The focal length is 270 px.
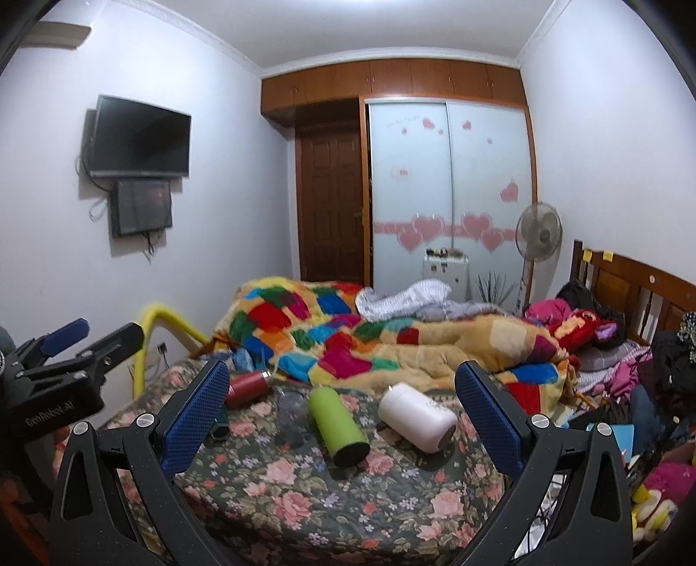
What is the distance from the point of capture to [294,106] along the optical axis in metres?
2.117

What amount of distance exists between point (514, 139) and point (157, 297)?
9.620 ft

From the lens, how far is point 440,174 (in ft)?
6.564

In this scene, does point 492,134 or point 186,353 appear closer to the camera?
point 186,353

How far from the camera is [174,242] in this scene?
56.72 inches

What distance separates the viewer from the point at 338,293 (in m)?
1.323

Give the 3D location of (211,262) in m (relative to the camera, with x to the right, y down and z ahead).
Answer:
(-0.936, -0.188, 1.820)

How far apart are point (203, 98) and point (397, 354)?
207.3 cm

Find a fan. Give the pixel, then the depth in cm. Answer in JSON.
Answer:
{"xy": [537, 235], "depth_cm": 143.7}

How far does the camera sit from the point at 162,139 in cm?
112.0

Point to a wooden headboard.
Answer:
(631, 288)

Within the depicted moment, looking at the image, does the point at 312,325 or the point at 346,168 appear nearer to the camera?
the point at 312,325

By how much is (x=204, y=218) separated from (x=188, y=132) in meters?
0.632

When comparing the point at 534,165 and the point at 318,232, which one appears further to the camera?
the point at 318,232

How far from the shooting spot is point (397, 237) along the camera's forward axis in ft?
7.388

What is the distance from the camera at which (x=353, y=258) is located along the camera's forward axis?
2984 millimetres

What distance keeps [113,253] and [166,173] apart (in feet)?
1.790

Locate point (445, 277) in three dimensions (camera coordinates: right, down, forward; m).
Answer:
(0.782, -0.083, 1.887)

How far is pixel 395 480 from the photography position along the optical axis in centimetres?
34.4
